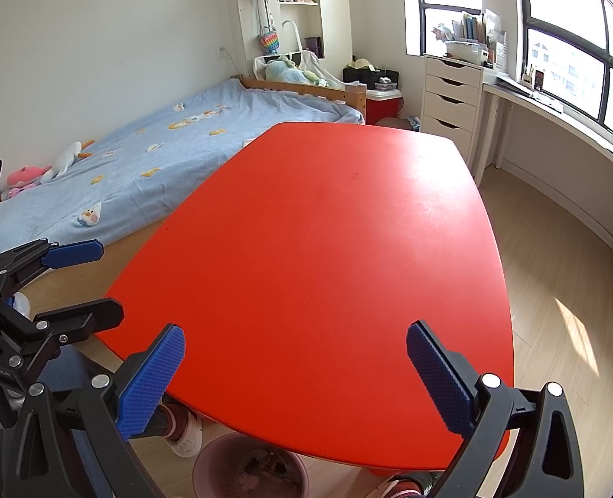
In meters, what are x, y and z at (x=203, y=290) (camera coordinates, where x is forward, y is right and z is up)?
(0.304, -0.124, -0.050)

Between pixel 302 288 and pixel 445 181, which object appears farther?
pixel 445 181

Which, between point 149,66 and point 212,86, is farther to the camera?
point 212,86

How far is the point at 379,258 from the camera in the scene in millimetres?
324

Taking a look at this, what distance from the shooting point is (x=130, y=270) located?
334 mm

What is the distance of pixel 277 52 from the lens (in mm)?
1431

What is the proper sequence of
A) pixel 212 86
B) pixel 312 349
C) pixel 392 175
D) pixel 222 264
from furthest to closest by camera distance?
pixel 212 86, pixel 392 175, pixel 222 264, pixel 312 349

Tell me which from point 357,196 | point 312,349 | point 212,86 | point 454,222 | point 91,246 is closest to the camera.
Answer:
point 91,246

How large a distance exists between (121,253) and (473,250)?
808 mm

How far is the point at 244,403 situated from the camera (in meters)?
0.206

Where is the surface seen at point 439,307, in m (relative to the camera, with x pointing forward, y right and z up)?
(0.265, 0.148, -0.064)

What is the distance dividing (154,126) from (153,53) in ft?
1.824

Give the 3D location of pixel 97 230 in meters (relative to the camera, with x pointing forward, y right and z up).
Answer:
(0.556, -0.561, 0.050)

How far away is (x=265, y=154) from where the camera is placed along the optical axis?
571mm

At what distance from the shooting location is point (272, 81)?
1.266 metres

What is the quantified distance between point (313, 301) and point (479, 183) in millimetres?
1497

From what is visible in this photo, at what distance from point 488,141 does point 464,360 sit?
1503mm

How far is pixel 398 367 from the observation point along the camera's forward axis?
0.222 meters

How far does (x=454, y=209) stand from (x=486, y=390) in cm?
39.4

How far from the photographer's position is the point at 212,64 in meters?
1.425

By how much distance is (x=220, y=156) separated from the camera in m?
0.721

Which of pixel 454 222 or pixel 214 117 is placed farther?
pixel 214 117

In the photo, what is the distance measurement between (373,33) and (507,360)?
2.450m
